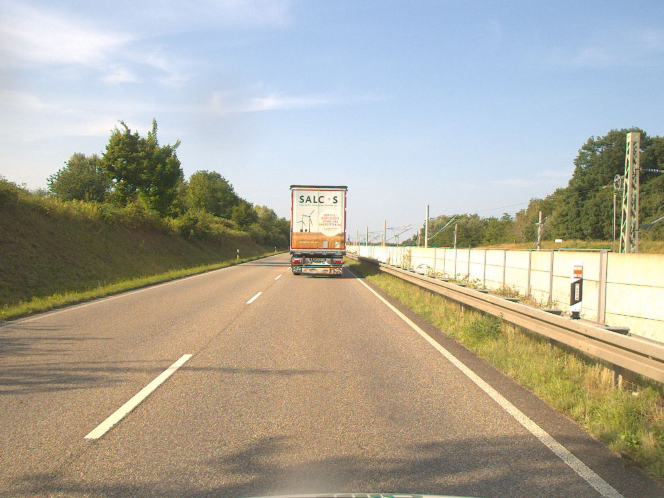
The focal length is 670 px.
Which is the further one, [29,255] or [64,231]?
[64,231]

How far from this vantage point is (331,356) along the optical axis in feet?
30.0

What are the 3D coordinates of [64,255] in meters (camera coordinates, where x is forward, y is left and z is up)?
(25.62, 10.24, -0.26)

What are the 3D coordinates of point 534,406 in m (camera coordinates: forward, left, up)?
(6.34, -1.92, -1.42)

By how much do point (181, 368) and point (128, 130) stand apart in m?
37.3

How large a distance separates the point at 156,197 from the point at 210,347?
135ft

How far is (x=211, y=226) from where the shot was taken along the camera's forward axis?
65352mm

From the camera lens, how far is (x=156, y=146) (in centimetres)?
4937

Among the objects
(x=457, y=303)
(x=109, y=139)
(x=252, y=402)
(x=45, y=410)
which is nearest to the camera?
(x=45, y=410)

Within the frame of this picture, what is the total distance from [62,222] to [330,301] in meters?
17.7

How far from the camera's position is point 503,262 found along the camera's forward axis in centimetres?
4290

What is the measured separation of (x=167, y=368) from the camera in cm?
803

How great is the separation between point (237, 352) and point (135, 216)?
35.4m

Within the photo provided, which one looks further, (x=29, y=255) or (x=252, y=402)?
(x=29, y=255)

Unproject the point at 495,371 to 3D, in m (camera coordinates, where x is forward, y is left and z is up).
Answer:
(8.12, -1.98, -1.42)

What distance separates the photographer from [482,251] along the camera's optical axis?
48.4 m

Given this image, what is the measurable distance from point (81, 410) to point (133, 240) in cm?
3398

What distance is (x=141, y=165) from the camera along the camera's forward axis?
1680 inches

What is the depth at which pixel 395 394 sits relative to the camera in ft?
22.5

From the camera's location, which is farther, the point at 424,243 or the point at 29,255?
the point at 424,243

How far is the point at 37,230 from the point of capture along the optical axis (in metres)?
26.2

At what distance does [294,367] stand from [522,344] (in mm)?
3448

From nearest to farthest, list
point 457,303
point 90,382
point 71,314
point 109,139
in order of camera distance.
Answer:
point 90,382, point 71,314, point 457,303, point 109,139
